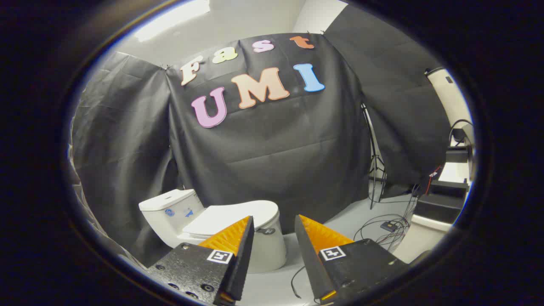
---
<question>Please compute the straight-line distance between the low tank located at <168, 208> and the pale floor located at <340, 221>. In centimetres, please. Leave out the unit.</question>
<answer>109.6</answer>
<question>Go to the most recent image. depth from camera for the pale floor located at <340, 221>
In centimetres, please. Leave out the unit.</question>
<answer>84.9</answer>
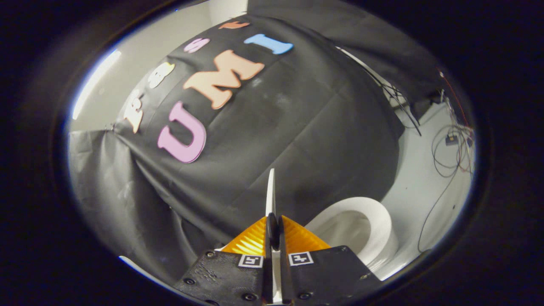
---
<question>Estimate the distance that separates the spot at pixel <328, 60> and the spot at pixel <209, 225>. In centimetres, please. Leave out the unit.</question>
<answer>114.8</answer>
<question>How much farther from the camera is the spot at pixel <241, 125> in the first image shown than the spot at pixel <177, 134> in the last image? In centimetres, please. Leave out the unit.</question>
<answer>25.7</answer>
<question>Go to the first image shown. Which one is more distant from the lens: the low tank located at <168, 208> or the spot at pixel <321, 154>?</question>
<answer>spot at pixel <321, 154></answer>
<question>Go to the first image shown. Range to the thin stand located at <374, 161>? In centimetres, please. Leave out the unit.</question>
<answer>92.3</answer>
